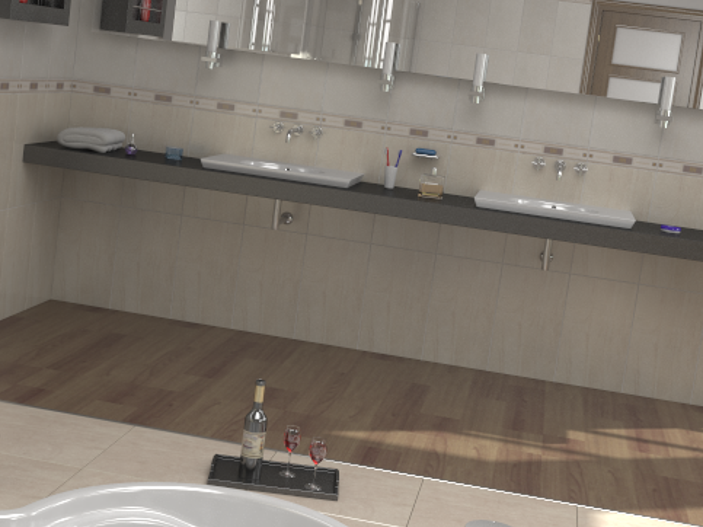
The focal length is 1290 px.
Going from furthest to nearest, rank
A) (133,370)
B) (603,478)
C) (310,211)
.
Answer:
(310,211), (133,370), (603,478)

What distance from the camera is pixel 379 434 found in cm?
471

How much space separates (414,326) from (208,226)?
1069 millimetres

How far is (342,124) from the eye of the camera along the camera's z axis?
5.88 m

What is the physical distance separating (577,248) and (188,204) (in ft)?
5.93

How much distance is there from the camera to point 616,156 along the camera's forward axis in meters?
5.71

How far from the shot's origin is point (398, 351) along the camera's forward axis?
19.7ft

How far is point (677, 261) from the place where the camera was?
5729 millimetres

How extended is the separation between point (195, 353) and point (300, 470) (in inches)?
59.5

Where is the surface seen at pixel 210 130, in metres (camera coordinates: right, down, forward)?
(-0.66, -0.62, 5.99)

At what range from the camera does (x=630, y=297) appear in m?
5.78

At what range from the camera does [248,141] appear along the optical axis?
5966 millimetres

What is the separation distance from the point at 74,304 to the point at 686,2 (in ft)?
10.3

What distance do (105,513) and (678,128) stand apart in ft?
10.4

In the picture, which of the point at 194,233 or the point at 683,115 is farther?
the point at 194,233

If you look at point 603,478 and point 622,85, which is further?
point 622,85

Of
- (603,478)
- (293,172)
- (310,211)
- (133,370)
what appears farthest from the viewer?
(310,211)

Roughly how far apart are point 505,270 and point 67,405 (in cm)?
219

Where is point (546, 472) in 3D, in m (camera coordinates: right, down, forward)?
(0.68, 0.72, 4.53)

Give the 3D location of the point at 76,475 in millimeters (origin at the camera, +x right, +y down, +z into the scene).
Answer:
(-824, 633, 3871)

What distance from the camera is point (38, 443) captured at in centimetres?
411

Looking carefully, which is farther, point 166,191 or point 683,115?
point 166,191

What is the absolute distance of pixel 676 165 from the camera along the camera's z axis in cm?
568
